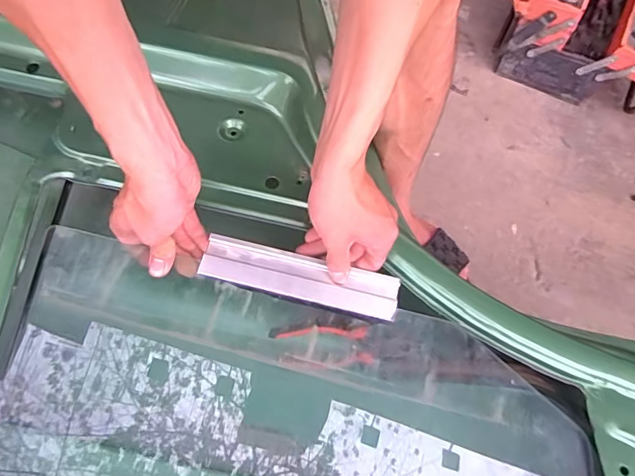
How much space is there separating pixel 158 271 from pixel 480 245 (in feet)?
2.000

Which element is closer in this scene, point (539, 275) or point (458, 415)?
point (458, 415)

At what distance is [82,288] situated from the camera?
0.464 metres

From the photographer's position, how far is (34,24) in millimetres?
308

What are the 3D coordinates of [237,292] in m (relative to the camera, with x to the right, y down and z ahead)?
(-0.082, 0.056, 0.473)

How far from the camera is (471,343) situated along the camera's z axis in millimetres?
472

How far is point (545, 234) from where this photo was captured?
0.903 meters

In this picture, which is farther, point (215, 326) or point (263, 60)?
point (263, 60)

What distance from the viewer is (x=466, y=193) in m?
0.935

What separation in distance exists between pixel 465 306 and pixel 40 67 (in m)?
0.584

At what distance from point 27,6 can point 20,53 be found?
348 millimetres

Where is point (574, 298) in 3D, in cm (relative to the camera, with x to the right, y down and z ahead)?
(44.4, 10.5, 83.3)

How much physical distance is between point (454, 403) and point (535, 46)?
0.836 meters

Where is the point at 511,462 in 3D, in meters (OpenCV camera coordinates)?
(0.177, 0.206, 0.437)

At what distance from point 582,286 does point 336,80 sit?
0.672 meters

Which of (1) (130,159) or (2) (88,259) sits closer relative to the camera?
(1) (130,159)

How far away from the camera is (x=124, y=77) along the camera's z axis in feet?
1.174

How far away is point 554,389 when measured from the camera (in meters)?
0.475

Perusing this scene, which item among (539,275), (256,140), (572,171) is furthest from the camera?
(572,171)

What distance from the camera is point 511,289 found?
842mm

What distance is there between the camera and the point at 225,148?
567 millimetres

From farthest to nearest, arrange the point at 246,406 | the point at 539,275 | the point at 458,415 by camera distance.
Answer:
the point at 539,275 → the point at 246,406 → the point at 458,415

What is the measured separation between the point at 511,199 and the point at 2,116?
34.30 inches
